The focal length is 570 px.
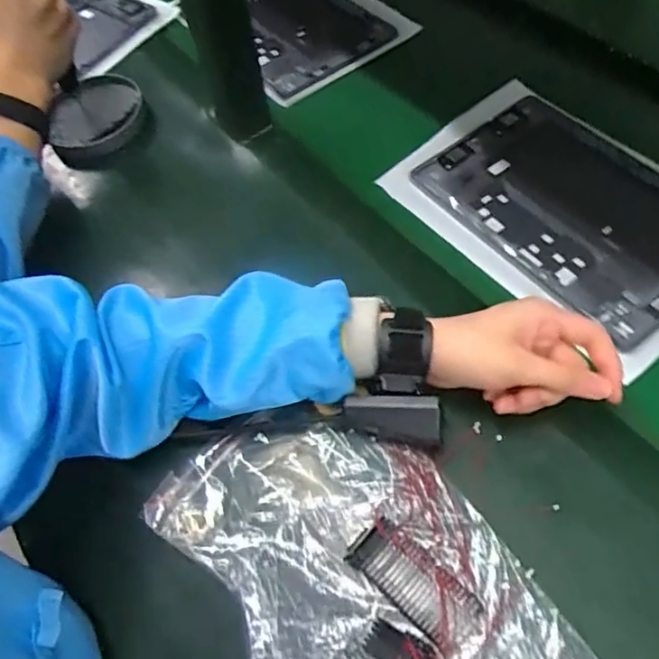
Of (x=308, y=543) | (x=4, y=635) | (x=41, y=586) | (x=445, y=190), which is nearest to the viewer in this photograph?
(x=4, y=635)

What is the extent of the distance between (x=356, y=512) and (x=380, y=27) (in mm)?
583

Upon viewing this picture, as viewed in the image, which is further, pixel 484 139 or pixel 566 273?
pixel 484 139

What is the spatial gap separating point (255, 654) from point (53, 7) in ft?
1.809

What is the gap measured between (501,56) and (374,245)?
1.023ft

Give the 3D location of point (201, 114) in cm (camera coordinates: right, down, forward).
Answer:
(-13.8, -23.3, 61.4)

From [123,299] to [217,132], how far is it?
262 mm

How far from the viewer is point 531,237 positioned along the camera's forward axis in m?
0.503

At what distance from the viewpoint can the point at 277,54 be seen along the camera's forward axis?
27.01 inches

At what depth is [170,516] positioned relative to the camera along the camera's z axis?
40.5 cm

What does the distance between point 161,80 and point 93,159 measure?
12.3 cm

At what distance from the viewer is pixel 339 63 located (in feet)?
2.126

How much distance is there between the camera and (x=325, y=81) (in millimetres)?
643

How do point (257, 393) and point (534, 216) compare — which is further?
point (534, 216)

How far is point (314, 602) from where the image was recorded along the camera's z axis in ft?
1.220

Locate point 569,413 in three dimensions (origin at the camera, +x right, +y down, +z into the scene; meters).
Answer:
(0.166, 0.059, 0.394)

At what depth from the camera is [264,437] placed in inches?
16.69

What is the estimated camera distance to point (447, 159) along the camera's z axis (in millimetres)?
558

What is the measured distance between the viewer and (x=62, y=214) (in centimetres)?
61.3

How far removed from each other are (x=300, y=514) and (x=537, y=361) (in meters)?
0.189

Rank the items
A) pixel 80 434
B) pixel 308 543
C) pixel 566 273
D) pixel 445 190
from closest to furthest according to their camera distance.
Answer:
pixel 308 543 < pixel 80 434 < pixel 566 273 < pixel 445 190

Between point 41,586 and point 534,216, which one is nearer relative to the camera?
point 41,586

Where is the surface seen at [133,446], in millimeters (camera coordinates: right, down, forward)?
(-143, 85, 415)
